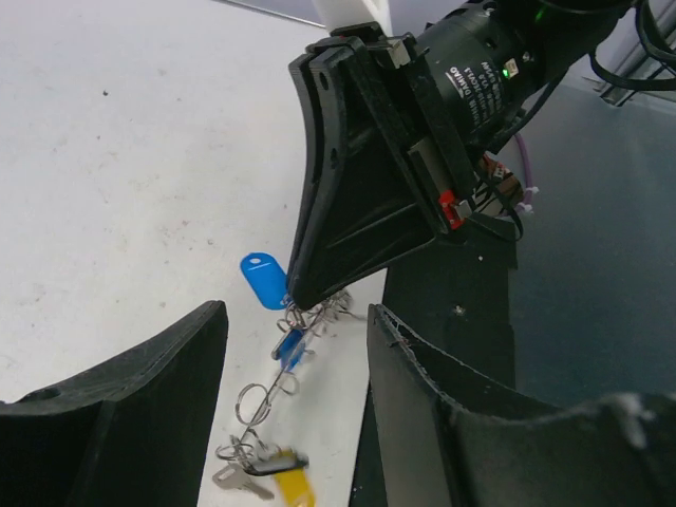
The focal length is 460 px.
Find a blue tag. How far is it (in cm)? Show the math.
Location: (265, 275)
Edges: (251, 254), (285, 308)
Size in pixels = √((285 − 251)² + (308 − 254)²) = 64 px
True size ≈ 3.6 cm
Distance from the camera = focal length × true size / size in pixels = 460 × 3.6 / 64 = 25.9 cm
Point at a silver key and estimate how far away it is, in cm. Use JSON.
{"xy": [230, 477], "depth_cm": 34.2}
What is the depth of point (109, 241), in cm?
43.4
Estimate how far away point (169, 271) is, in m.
0.43
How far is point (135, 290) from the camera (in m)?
0.41
